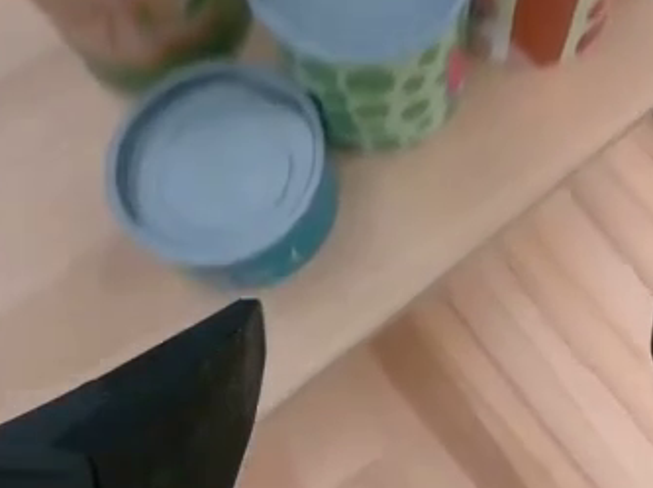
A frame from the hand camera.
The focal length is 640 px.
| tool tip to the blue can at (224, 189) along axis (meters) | 0.082 |
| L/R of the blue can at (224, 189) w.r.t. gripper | left |
